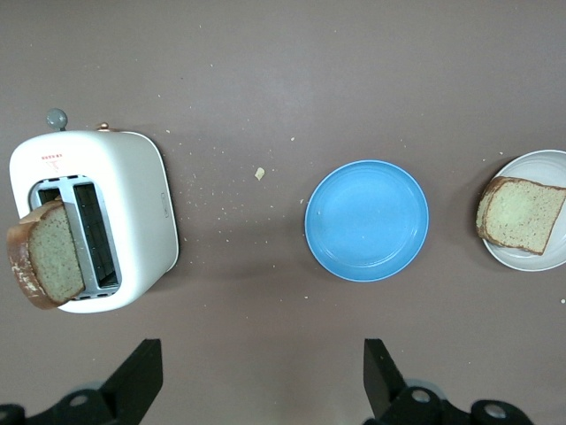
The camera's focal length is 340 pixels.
Would the slice at 42,252 have a smaller row number than the toaster at 104,172 in an image array where row 0 is the top? Answer: No
Which sideways error, left or right from the camera's view, does the slice at 42,252 have when the gripper is the reference? Answer: Left
